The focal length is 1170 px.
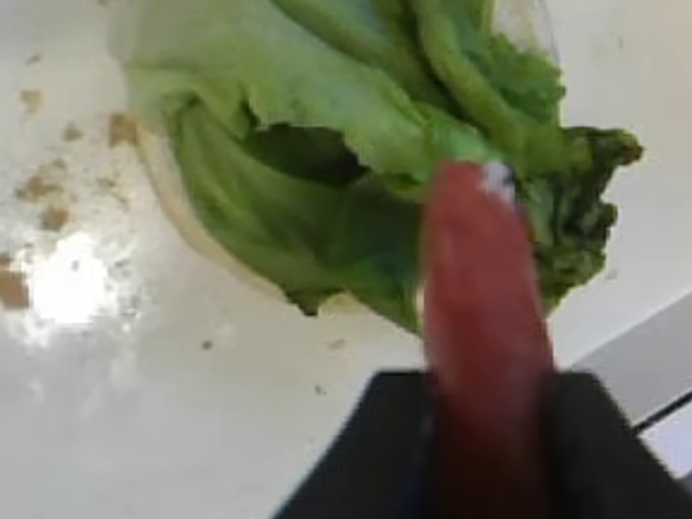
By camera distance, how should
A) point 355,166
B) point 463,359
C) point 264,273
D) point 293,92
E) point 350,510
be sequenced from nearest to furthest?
point 350,510 → point 463,359 → point 293,92 → point 355,166 → point 264,273

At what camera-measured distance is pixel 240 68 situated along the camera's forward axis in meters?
0.195

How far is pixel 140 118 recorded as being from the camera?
227 millimetres

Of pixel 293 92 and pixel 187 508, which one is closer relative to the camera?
pixel 293 92

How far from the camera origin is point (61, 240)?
0.243 meters

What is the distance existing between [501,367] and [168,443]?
160 millimetres

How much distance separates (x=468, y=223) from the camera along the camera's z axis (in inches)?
4.71

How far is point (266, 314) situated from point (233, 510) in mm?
46

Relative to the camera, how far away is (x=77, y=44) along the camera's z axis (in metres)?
0.233

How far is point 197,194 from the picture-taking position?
221 millimetres

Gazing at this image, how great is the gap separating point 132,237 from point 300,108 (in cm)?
6.9

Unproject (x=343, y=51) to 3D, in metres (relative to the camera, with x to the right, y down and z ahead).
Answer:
(0.000, -0.036, 0.205)

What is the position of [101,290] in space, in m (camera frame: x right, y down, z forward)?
(-0.049, 0.006, 0.248)

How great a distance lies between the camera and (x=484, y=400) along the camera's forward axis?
11.1 centimetres

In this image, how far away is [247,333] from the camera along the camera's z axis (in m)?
0.259

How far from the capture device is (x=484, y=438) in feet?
0.361

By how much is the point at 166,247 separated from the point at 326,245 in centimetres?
4.6

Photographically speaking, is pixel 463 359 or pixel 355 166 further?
pixel 355 166

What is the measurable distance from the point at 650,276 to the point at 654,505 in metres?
0.204

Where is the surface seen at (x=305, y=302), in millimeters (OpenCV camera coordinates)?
(-8, 9, 238)

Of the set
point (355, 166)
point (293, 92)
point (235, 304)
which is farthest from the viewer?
point (235, 304)

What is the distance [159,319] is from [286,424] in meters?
0.038

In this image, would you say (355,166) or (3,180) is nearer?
(355,166)
